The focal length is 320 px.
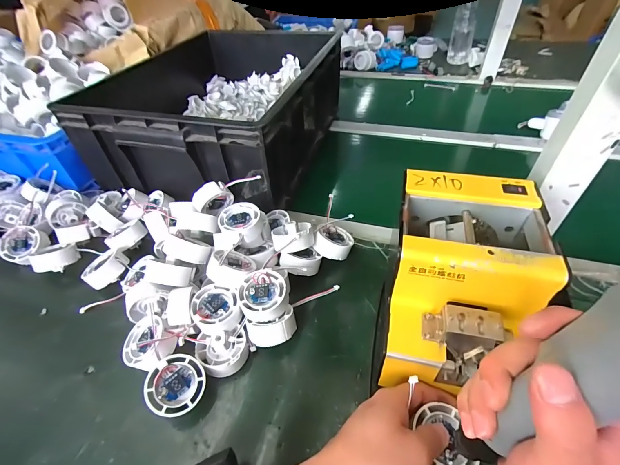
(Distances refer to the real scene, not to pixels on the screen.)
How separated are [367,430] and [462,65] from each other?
1.118m

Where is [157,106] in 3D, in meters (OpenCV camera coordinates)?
(-0.328, -0.271, 0.679)

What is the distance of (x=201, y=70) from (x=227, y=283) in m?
0.614

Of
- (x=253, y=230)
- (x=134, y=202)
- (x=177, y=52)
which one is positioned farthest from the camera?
(x=177, y=52)

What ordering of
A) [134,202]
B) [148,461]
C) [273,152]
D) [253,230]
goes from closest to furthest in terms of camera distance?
1. [148,461]
2. [253,230]
3. [273,152]
4. [134,202]

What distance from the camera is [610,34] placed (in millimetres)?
263

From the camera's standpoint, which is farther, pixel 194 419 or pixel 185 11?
pixel 185 11

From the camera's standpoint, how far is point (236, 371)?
33.7 cm

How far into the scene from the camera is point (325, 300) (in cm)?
40.1

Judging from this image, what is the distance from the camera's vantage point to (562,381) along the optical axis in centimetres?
13.5

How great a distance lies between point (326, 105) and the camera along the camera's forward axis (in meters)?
0.712

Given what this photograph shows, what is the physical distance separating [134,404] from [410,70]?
1.081 metres

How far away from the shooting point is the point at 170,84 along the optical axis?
27.17 inches

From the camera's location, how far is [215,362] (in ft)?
1.102

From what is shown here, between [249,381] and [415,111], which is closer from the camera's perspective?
[249,381]

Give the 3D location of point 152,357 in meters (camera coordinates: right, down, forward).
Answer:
(-0.158, 0.125, 0.317)

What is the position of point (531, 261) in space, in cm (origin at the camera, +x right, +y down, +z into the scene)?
(17.1, 2.2, 24.4)

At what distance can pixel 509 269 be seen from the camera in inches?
9.60

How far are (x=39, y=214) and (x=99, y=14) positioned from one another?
608 millimetres

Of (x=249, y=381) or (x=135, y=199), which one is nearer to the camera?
(x=249, y=381)

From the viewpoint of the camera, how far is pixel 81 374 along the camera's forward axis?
0.347 m

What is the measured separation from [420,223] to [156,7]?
0.770 meters

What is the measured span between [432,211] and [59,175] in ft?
1.862
